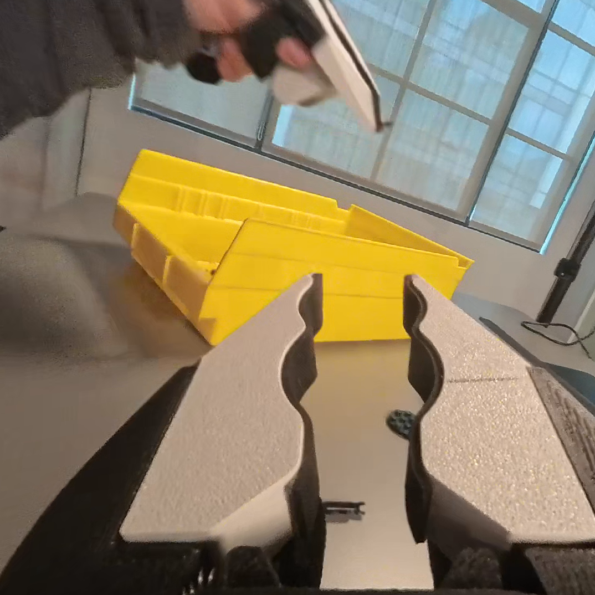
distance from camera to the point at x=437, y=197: 3.1 m.
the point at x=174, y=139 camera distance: 2.7 m.
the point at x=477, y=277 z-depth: 3.3 m.
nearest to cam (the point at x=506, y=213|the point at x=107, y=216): The point at x=107, y=216.
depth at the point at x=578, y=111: 3.0 m.
